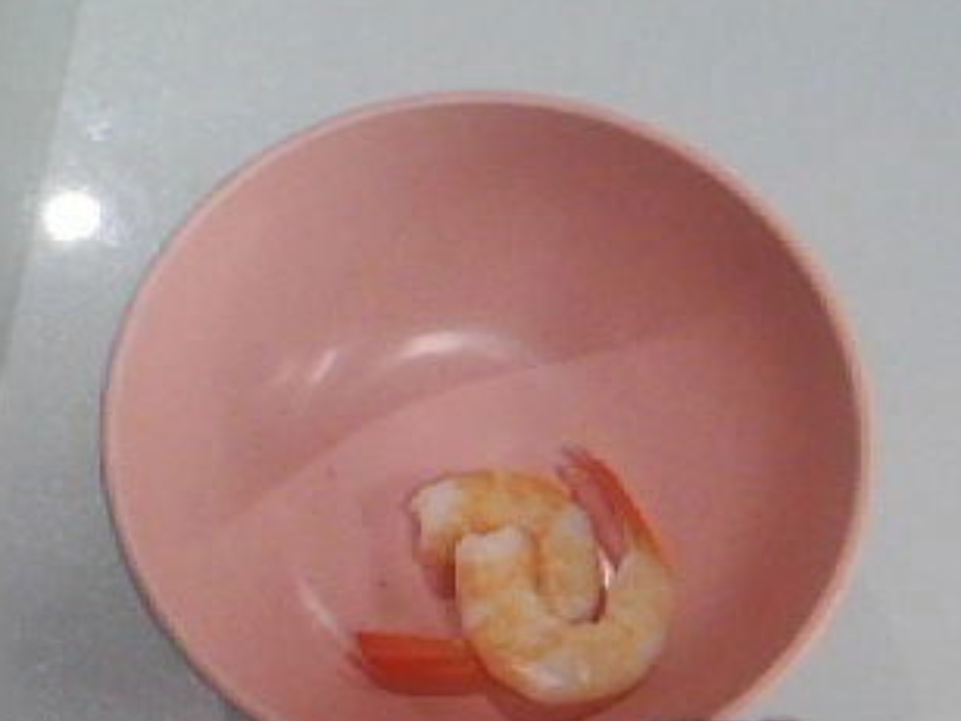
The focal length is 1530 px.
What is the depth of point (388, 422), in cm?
32.4
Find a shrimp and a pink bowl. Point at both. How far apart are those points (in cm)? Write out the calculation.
Shrimp: at (550, 591), depth ≈ 29.9 cm
Pink bowl: at (251, 338), depth ≈ 30.7 cm
Offset across the image ≈ 7.7 cm
Depth offset = 30.7 - 29.9 = 0.8 cm
Straight-line distance = √(offset across the image² + depth offset²) = √(7.7² + 0.8²) = 7.7 cm
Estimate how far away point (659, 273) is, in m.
0.30
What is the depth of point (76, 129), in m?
0.37
